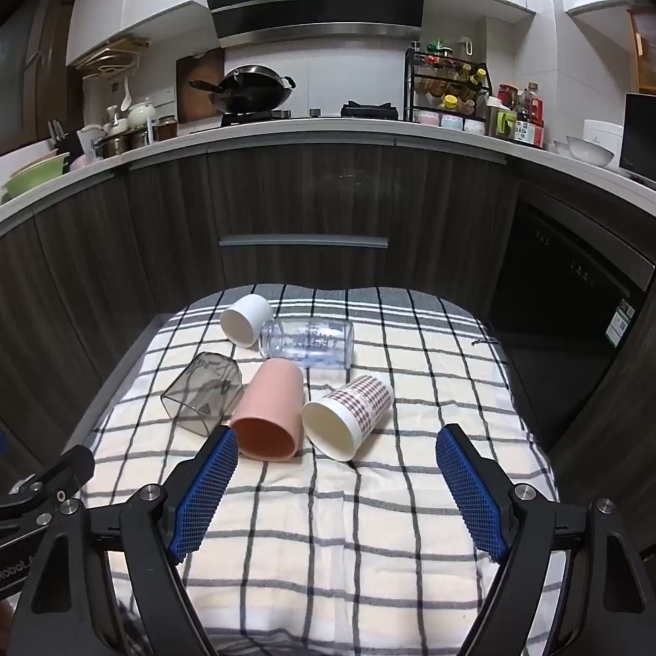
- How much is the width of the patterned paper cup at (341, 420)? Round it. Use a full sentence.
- The real-world width of the patterned paper cup at (341, 420) is close to 6 centimeters.
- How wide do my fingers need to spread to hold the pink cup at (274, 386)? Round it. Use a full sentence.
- The span of the pink cup at (274, 386) from edge to edge is 7 centimeters.
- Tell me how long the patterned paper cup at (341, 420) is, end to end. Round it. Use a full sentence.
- Lengthwise, the patterned paper cup at (341, 420) comes in at around 10 centimeters.
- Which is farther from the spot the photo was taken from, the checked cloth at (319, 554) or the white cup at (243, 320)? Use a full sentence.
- Of the checked cloth at (319, 554) and the white cup at (243, 320), the camera is farther from the white cup.
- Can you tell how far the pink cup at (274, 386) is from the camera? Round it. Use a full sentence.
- From where the picture was taken, the pink cup at (274, 386) is about 33 centimeters away.
